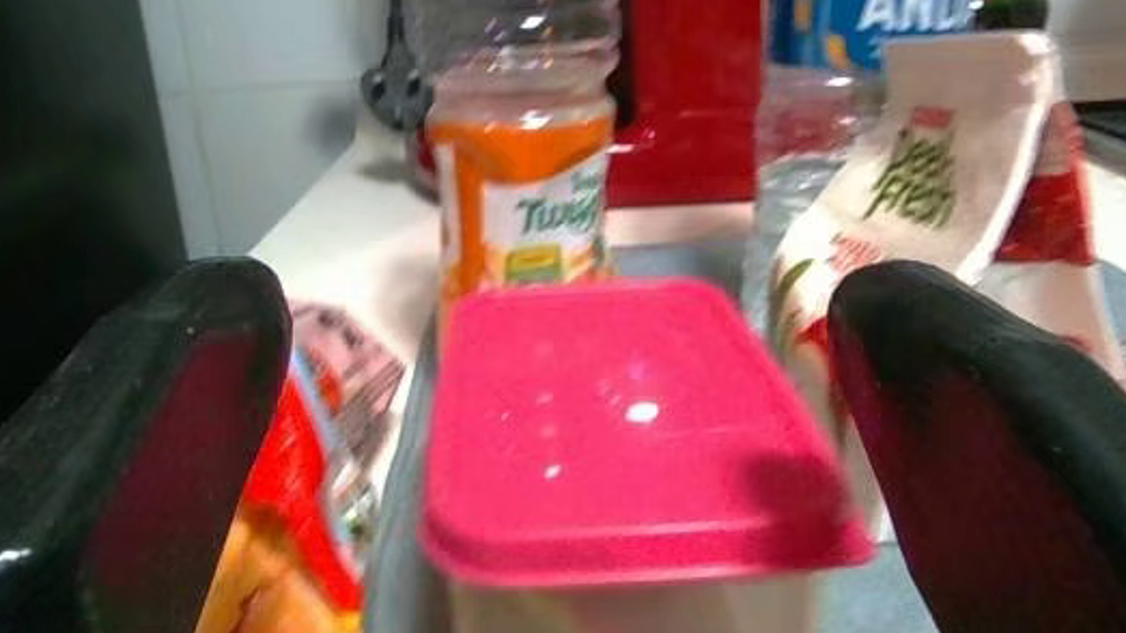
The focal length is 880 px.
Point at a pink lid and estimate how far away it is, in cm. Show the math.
Location: (625, 442)
Endpoints: (430, 442), (813, 422)
Apparent size = √((813 - 430)² + (442 - 422)²) = 384 px
Actual size ≈ 6.8 cm
Depth = focal length · actual size / apparent size = 880 · 6.8 / 384 = 15.6 cm
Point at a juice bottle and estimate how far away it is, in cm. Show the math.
Location: (515, 22)
Endpoints: (416, 49), (616, 49)
Apparent size = 616 - 416 = 200 px
Actual size ≈ 5.6 cm
Depth = focal length · actual size / apparent size = 880 · 5.6 / 200 = 24.6 cm
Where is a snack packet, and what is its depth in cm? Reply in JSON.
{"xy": [965, 184], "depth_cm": 20.3}
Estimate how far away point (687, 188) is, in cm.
47.9
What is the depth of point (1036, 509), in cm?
6.5
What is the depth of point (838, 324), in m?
0.098
